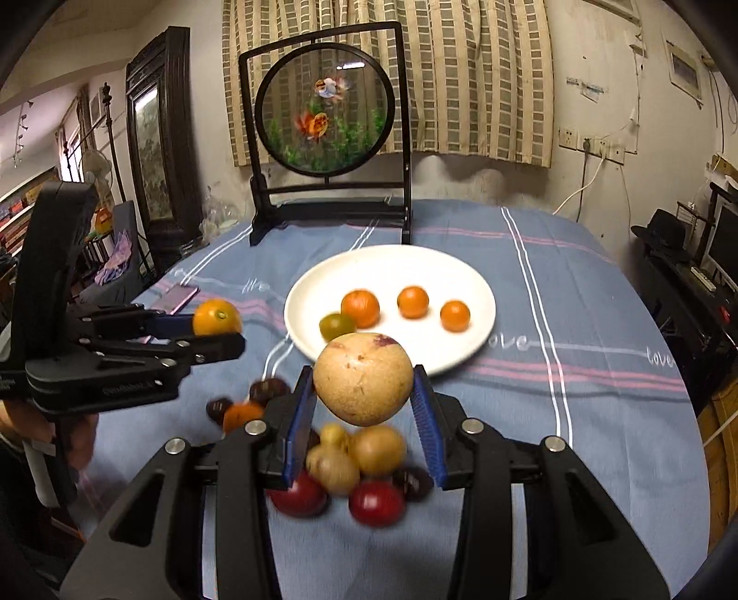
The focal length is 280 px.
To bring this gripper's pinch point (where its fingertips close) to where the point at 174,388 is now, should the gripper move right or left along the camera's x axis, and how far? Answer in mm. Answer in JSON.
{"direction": "left", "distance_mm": 87}

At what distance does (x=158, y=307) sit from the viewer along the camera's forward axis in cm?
40.0

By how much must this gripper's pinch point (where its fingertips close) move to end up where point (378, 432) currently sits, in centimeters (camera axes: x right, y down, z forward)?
(0.9, 6.3, 7.0)

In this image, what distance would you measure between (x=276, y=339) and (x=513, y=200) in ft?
3.602

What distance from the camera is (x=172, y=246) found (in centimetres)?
145.9

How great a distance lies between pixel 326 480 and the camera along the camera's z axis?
0.164 metres

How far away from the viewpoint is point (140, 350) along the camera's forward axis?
0.106 metres

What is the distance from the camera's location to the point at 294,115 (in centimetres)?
47.8

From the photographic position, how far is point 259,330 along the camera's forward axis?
1.107 feet

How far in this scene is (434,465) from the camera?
6.9cm

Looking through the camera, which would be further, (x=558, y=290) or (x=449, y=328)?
(x=558, y=290)

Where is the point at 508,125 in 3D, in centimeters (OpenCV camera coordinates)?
(48.9, -59.9, 73.7)

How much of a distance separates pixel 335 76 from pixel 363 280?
404mm

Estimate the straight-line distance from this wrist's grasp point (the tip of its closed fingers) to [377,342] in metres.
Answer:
0.030

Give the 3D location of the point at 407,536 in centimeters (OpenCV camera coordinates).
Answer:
(3.0, 16.8, 15.0)

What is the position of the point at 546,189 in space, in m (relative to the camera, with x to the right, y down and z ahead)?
(0.739, -0.459, 0.920)

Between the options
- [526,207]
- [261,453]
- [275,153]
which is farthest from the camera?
[526,207]

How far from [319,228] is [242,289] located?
24.0 cm

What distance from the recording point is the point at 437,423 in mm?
78

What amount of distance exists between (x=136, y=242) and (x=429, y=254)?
2014 millimetres

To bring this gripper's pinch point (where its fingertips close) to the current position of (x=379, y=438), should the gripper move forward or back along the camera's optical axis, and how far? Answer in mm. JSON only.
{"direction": "forward", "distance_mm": 65}

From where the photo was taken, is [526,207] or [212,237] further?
[212,237]

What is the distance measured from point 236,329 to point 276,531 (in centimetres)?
15.8

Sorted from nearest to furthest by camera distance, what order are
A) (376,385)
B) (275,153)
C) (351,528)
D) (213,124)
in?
(376,385) < (351,528) < (275,153) < (213,124)

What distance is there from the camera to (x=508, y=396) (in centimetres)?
23.6

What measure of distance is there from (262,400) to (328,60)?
1.890ft

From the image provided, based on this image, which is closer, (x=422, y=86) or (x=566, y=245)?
(x=566, y=245)
